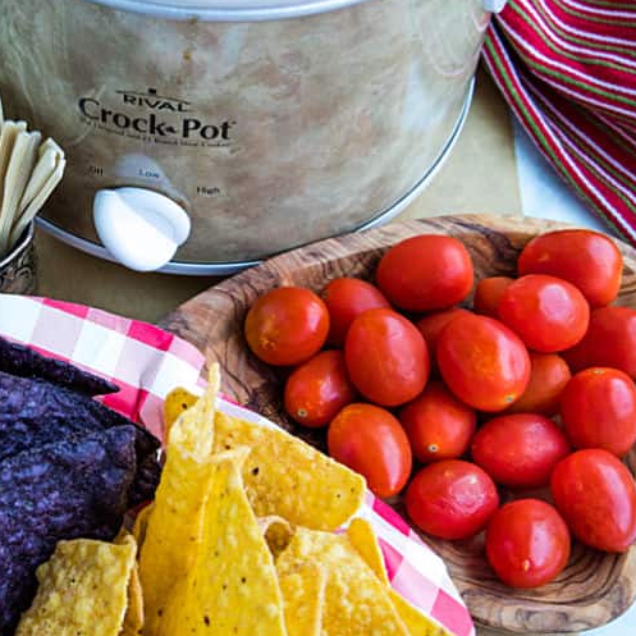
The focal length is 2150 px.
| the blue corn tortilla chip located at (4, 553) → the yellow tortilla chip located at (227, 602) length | 66 millimeters |
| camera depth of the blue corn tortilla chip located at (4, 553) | 588 millimeters |
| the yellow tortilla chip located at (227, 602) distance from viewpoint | 561 millimeters |
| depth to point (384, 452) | 651 millimeters |
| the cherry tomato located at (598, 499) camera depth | 645 millimeters |
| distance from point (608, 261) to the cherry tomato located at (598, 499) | 82 millimeters |
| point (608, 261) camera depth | 683 millimeters |
